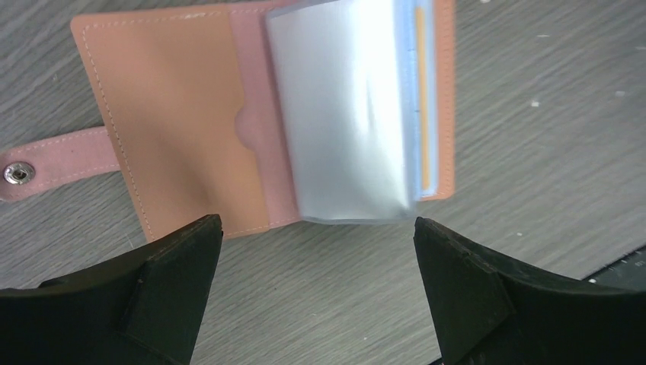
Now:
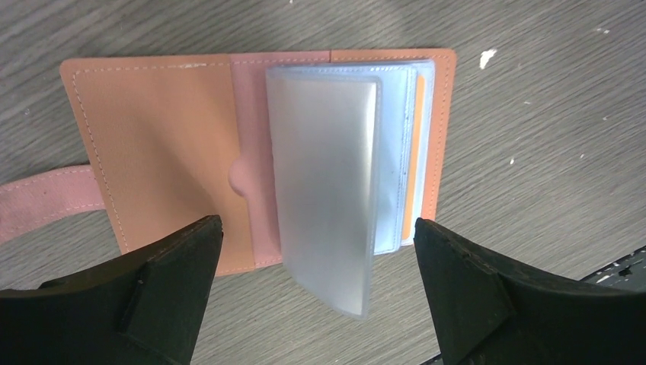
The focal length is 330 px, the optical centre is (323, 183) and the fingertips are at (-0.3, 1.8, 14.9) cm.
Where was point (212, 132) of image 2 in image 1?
[216, 84]
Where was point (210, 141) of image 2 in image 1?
[214, 92]
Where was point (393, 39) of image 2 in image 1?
out of view
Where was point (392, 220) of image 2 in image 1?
[409, 175]
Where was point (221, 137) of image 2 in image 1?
[224, 88]
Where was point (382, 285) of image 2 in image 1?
[406, 250]
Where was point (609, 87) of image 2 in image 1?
[638, 12]
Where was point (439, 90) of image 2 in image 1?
[440, 24]
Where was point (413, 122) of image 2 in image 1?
[417, 58]
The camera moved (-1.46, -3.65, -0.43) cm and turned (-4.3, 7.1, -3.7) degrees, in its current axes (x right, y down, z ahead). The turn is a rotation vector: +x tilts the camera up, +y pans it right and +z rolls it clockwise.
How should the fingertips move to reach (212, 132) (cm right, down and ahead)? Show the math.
In image 1: (216, 84)
Lens distortion: small
Corrected for the turn = (216, 84) rotated by (4.3, -7.1, 3.7) degrees = (173, 42)
Parallax in y = 42 - 132 = -90 px
Pixels from centre = 42 - 183 = -141 px
Depth = (focal length · move down - pixels from centre · move ahead) / parallax = (330 · (-3.65) - (-141) · (-0.43)) / (-90) = (-1204.5 - 60.63) / (-90) = -1265.13 / (-90) = 14.1 cm
Right of the camera = (x - centre x) · depth / focal length = (212 - 323) · 14.1 / 330 = -4.7 cm
Down from the camera = (y - centre y) · depth / focal length = (132 - 183) · 14.1 / 330 = -2.2 cm
From the fingertips = (right, down, depth) - fingertips = (-4.7, -2.2, 14.1) - (-0.3, 1.8, 14.9) = (-4.4, -4.0, -0.8) cm
Would the fingertips close on that exact spot? no
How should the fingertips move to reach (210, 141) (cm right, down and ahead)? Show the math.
In image 1: (214, 92)
Lens distortion: small
Corrected for the turn = (214, 92) rotated by (4.3, -7.1, 3.7) degrees = (171, 50)
Parallax in y = 50 - 141 = -91 px
Pixels from centre = 50 - 183 = -133 px
Depth = (focal length · move down - pixels from centre · move ahead) / parallax = (330 · (-3.65) - (-133) · (-0.43)) / (-91) = (-1204.5 - 57.19) / (-91) = -1261.69 / (-91) = 13.9 cm
Right of the camera = (x - centre x) · depth / focal length = (210 - 323) · 13.9 / 330 = -4.8 cm
Down from the camera = (y - centre y) · depth / focal length = (141 - 183) · 13.9 / 330 = -1.8 cm
From the fingertips = (right, down, depth) - fingertips = (-4.8, -1.8, 13.9) - (-0.3, 1.8, 14.9) = (-4.5, -3.6, -1.0) cm
Would the fingertips close on that exact spot? no
